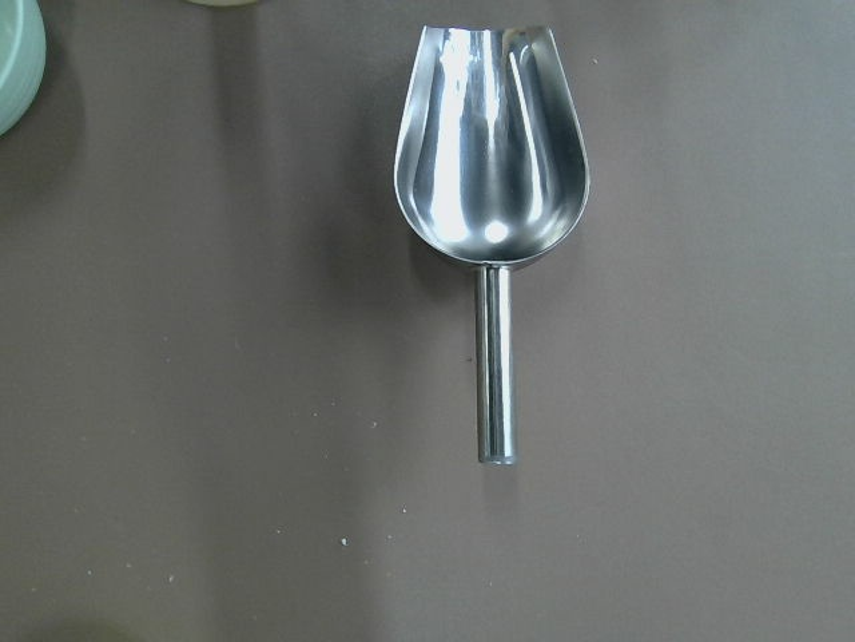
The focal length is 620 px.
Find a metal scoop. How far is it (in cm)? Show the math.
Location: (490, 163)
Opposite edges: (491, 30), (491, 462)
Size in the image = 462 - 30 = 432 px
Actual size ≈ 23.5 cm
Depth = focal length × actual size / size in the image = 620 × 23.5 / 432 = 33.7 cm
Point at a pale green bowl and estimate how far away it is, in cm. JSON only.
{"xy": [22, 27], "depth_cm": 29.8}
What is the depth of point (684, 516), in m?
0.34
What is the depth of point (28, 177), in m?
0.35
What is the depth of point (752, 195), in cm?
34.9
